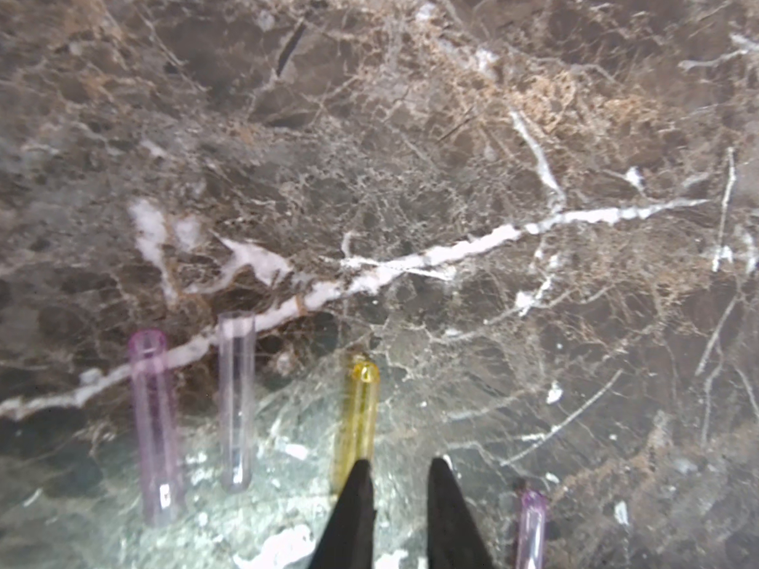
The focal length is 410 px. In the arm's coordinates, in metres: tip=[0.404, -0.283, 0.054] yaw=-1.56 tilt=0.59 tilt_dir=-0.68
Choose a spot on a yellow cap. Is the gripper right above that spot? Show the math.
Yellow cap: at (357, 420)
Spot straight below the gripper: (349, 408)
Error right in the image ≈ 0.003 m
Error up in the image ≈ -0.004 m
Image right, in the arm's axes = (cos(yaw), sin(yaw)) = (cos(-1.56), sin(-1.56)) = (0.011, -1.000)
Image up, in the arm's axes = (-sin(yaw), cos(yaw)) = (1.000, 0.011)
Move = error right * image right + error up * image up = 0.003 * (0.011, -1.000) + (-0.004) * (1.000, 0.011) = (-0.004, -0.003) m
New position = tip + move = (0.404, -0.283) + (-0.004, -0.003) = (0.400, -0.286) m
Length of the move = sqrt((-0.004)^2 + (-0.003)^2) = 0.005 m
Lined up (within 0.02 m)? 0.005 < 0.02, so yes
